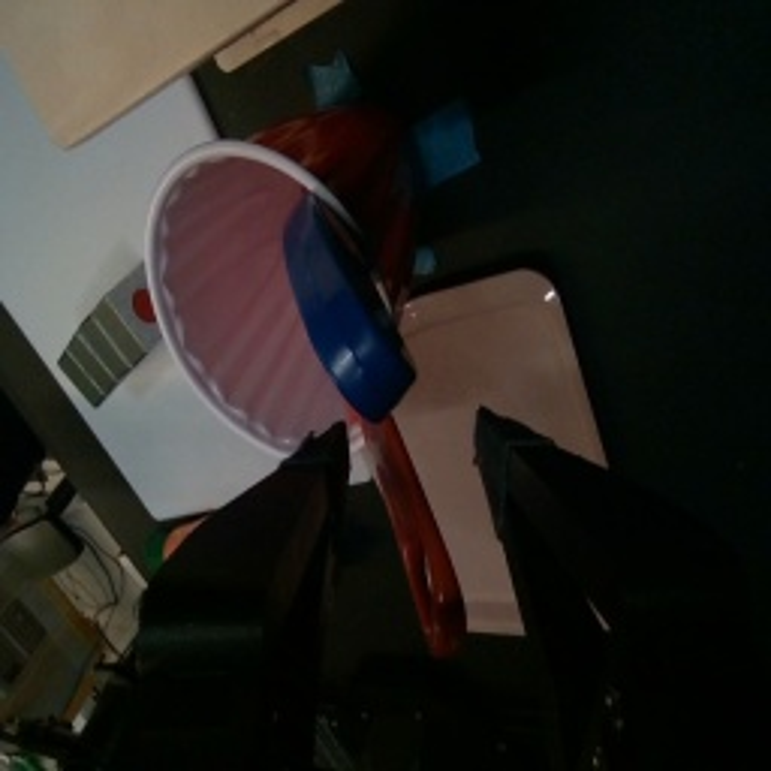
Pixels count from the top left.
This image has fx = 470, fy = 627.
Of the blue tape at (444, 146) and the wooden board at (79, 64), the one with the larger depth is the blue tape.
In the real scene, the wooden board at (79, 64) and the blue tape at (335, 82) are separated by 10.9 centimetres, point to point.
